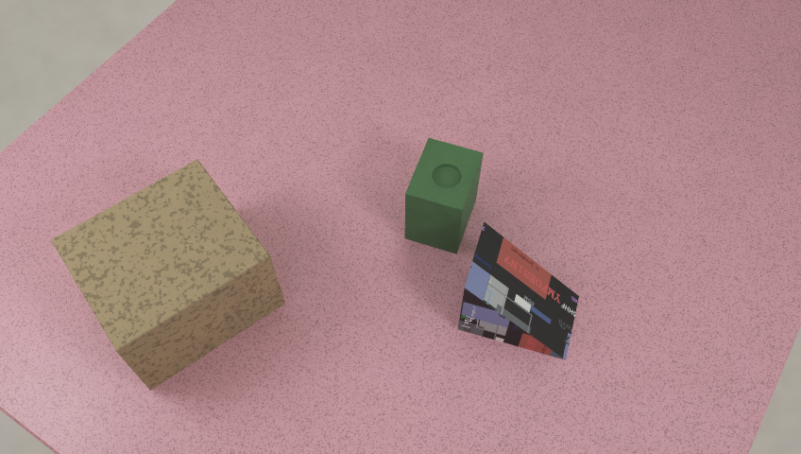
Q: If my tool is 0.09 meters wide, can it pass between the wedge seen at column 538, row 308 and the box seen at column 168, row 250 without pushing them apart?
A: Yep.
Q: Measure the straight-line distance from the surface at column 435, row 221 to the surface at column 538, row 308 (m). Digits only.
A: 0.11
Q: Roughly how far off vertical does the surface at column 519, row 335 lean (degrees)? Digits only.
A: 0
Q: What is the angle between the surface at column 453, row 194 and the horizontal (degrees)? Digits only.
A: 0
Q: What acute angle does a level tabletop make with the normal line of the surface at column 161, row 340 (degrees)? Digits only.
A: 0
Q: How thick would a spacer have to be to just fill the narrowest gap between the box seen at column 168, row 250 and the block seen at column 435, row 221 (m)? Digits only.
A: 0.12
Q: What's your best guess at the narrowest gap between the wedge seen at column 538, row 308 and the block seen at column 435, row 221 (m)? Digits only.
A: 0.02
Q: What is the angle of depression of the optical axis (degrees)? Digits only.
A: 59
